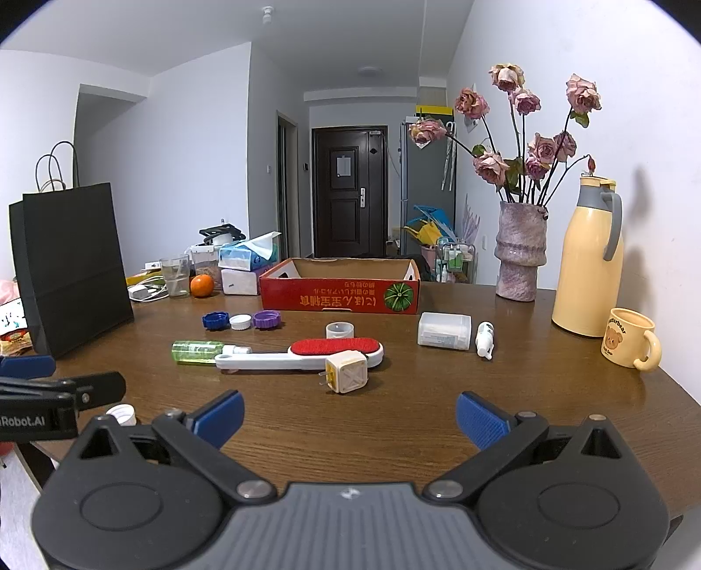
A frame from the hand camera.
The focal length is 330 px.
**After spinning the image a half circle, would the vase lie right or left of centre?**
left

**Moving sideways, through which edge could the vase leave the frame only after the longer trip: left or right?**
left

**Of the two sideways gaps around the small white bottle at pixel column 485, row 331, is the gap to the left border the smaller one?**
no

